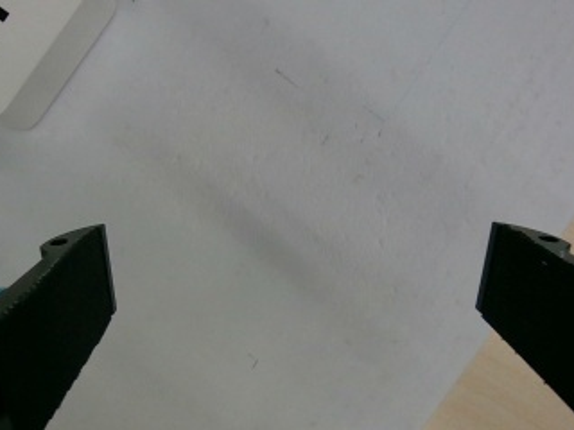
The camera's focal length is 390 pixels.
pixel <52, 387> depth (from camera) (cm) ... 6.9
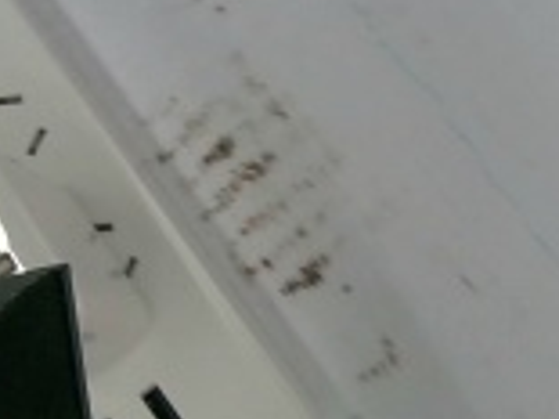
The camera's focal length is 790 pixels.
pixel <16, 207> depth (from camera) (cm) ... 18.9
